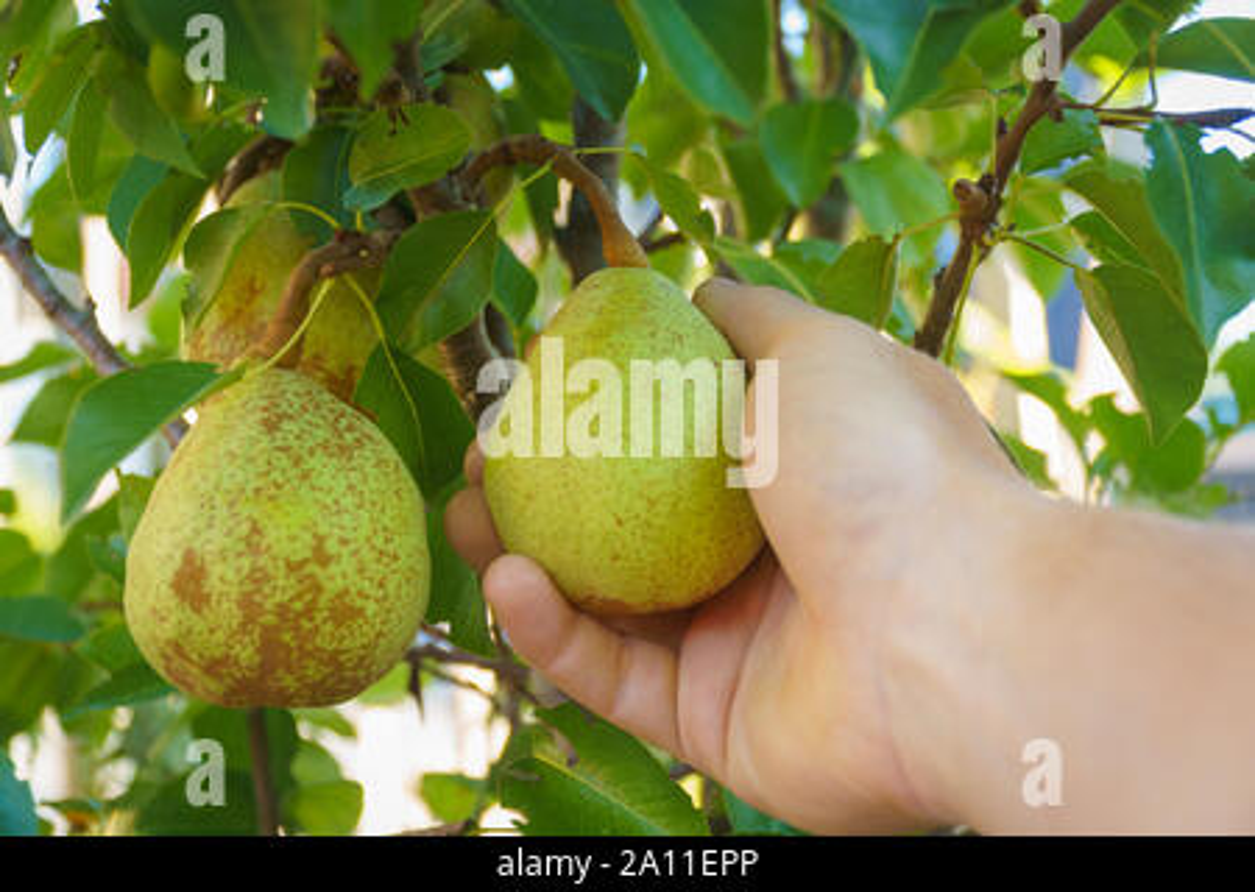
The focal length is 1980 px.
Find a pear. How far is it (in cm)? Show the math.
Position in the image: (628, 491)
Edges: (612, 268), (634, 611)
Apparent size = sqrt((634 - 612)^2 + (611 - 268)^2) = 344 px
Real size ≈ 8.1 cm
Distance = focal length * real size / apparent size = 1980 * 8.1 / 344 = 46.6 cm
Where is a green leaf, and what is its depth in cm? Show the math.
Position in the image: (598, 784)
Edges: (508, 765), (701, 815)
Apparent size = sqrt((701 - 508)^2 + (815 - 765)^2) = 199 px
Real size ≈ 5.3 cm
Distance = focal length * real size / apparent size = 1980 * 5.3 / 199 = 52.7 cm
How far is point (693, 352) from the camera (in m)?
0.48
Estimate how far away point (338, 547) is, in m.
0.45
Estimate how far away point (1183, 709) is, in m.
0.41
